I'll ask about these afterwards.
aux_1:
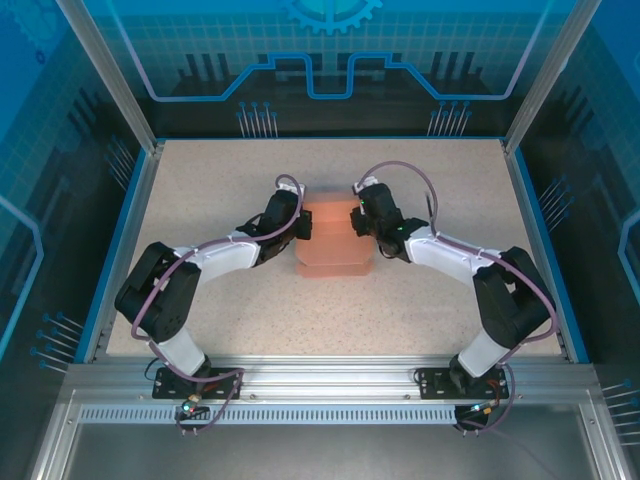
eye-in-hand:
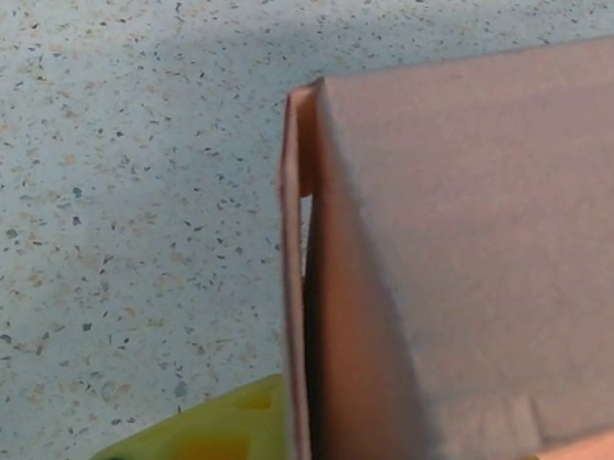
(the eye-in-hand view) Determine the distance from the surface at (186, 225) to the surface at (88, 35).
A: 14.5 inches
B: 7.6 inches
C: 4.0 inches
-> C
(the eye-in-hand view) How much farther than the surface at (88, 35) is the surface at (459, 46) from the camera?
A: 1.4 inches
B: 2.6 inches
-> A
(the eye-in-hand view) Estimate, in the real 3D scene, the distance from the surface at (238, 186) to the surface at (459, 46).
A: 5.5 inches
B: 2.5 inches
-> A
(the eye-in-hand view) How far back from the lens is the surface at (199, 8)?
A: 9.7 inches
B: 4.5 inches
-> A
